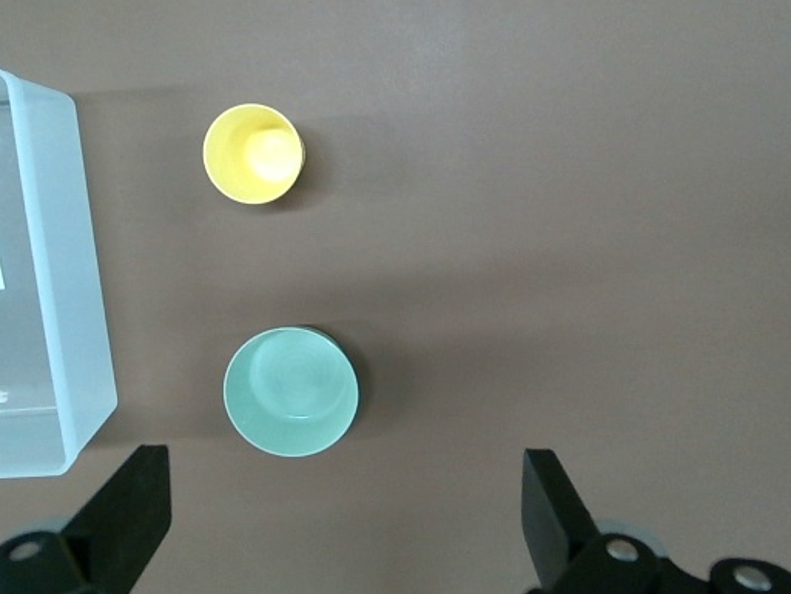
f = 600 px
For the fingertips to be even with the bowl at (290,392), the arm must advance forty-one centimetres.
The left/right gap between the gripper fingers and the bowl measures eight centimetres left.
